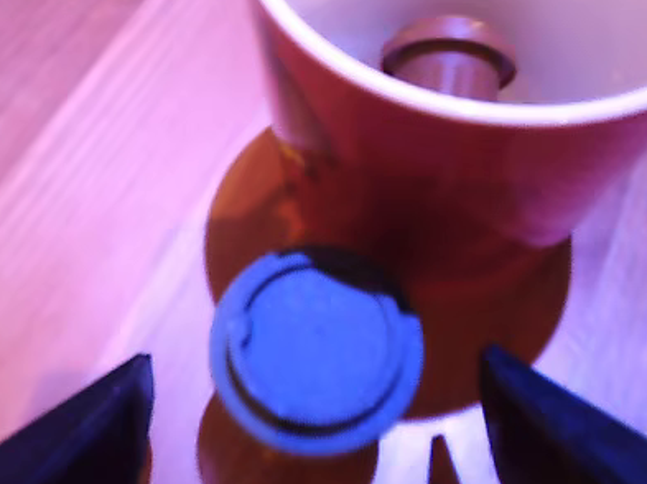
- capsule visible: 1.
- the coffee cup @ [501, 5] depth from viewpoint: 17 cm.
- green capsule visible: 0.
